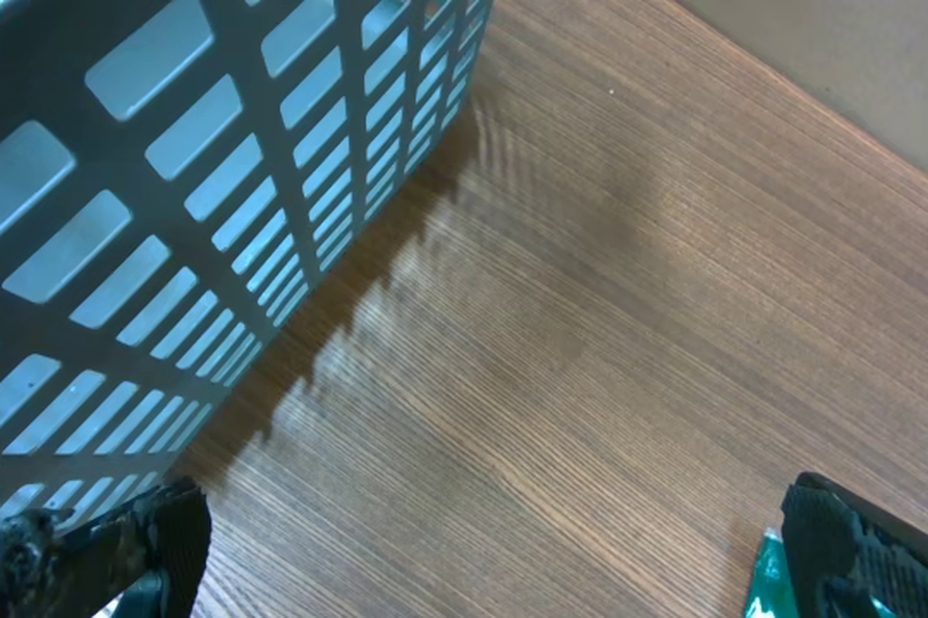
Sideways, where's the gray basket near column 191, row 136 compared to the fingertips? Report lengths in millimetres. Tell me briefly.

Close to 69 mm to the left.

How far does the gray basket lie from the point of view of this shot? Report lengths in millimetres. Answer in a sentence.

I'd say 125 mm.

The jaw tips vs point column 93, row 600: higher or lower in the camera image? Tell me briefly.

The jaw tips are higher in the camera image.

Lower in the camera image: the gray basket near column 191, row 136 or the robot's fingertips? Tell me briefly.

In the camera image, the robot's fingertips appear lower than the gray basket near column 191, row 136.

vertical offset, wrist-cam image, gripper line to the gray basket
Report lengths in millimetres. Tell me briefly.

Target offset 53 mm up.

